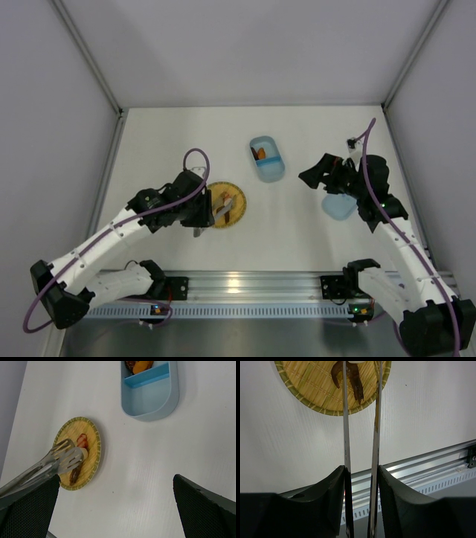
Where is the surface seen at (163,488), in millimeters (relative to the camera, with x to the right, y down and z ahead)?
(79, 68, 329)

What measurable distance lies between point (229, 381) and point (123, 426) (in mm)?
206

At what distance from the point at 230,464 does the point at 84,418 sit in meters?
0.318

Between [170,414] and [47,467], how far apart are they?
0.264 meters

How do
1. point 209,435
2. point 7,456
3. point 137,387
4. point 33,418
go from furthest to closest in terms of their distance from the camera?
point 7,456, point 33,418, point 137,387, point 209,435

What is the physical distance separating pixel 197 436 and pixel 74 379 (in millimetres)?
388

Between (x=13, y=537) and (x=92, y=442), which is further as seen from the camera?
(x=92, y=442)

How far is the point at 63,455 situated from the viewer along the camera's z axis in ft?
1.292

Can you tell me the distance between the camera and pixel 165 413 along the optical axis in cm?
32.9

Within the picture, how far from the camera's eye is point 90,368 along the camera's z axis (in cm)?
50.2

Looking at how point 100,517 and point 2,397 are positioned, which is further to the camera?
point 2,397

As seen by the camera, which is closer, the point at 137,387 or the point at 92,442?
the point at 137,387

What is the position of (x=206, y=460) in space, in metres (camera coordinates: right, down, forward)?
(0.138, 0.017, 0.292)

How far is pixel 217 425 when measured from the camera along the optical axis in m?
0.291

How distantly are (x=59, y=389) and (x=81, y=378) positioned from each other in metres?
0.102

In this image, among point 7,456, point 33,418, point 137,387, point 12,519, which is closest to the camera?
point 12,519

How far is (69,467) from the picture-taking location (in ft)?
1.347

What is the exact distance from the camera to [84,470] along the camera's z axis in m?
0.440

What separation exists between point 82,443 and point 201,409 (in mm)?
264

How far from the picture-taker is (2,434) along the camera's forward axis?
2.590 feet

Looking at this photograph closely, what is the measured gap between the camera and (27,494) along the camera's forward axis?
9.8cm

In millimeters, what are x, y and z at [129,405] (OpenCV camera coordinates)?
(22, -87, 377)

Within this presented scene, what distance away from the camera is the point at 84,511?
0.436 meters
